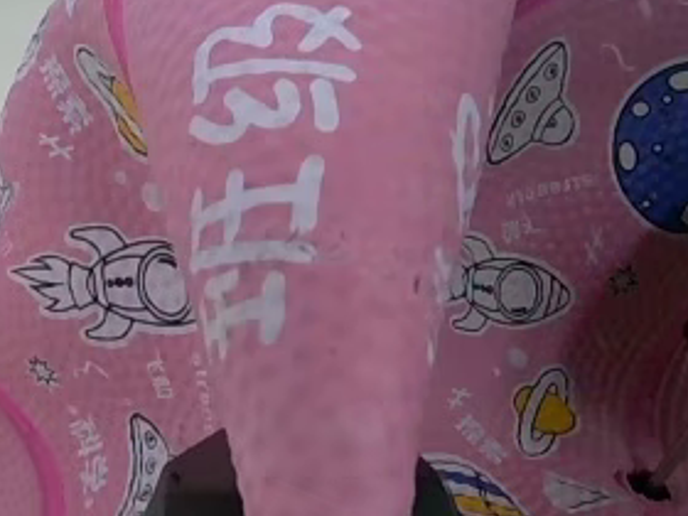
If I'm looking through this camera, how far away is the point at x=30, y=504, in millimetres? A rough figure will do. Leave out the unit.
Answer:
124
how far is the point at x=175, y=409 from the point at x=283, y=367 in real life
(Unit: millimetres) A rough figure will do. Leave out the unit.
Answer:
62
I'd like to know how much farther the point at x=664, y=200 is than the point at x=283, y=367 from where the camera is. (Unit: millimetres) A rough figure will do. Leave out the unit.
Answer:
98
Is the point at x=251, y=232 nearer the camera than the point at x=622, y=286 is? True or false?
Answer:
true
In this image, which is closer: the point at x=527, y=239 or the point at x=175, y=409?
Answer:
point at x=175, y=409
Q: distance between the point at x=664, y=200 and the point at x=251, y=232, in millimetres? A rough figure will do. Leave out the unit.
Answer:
109
